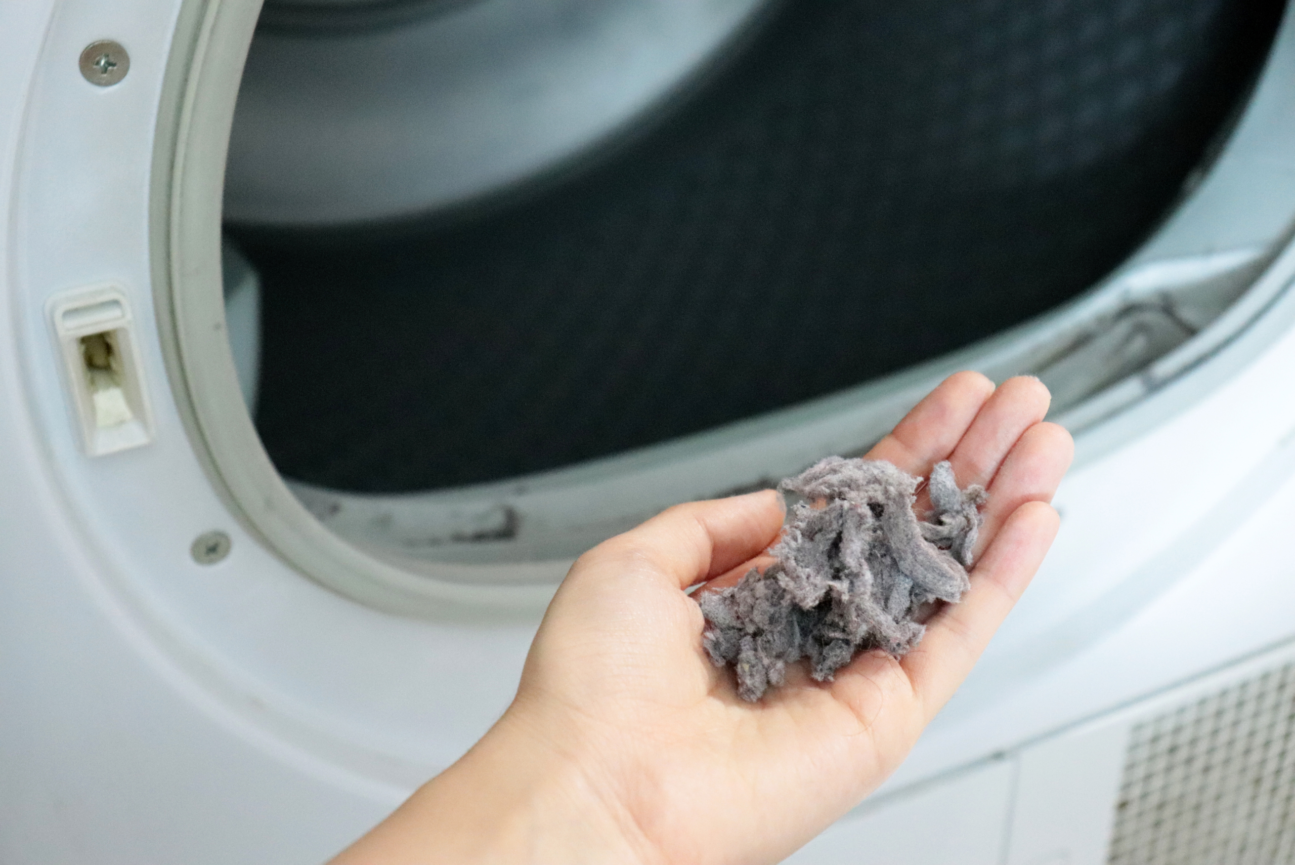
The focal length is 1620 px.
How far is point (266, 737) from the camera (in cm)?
69.7
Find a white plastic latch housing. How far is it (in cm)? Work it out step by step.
Pixel: (102, 368)
Opposite edges: (83, 289), (121, 450)
Size in pixels = √((121 − 83)² + (450 − 289)²) = 165 px
Physical size ≈ 6.3 cm
Distance from the camera = focal length × physical size / size in pixels = 1620 × 6.3 / 165 = 61.9 cm
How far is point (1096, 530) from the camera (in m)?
0.809
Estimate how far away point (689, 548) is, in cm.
67.8
